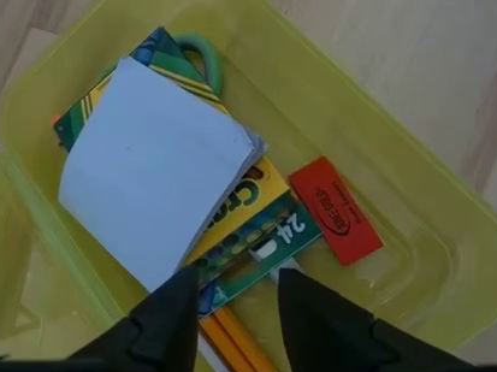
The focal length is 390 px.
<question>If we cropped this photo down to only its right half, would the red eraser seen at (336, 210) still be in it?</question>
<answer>yes</answer>
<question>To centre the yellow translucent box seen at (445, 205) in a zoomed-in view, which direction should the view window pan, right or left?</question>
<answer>right</answer>
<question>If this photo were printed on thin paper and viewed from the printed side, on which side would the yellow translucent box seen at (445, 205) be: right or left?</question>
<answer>right</answer>
